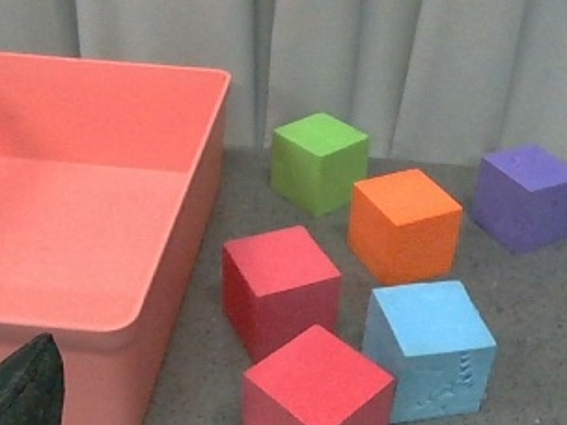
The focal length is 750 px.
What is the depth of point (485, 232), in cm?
63.6
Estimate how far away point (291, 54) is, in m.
0.67
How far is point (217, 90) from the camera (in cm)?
63.3
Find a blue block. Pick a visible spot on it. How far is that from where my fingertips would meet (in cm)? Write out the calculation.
Where the fingertips would meet: pixel (364, 384), depth: about 10.2 cm
Blue block: pixel (426, 332), depth: about 43.4 cm
Ahead = object depth - fingertip depth = 43.4 - 10.2 = 33.2 cm
Right of the fingertips: about 6.5 cm
Down from the fingertips: about 4.0 cm
Distance = sqrt(ahead^2 + right^2 + down^2) = sqrt(33.2^2 + 6.5^2 + 4.0^2) = 34.1 cm
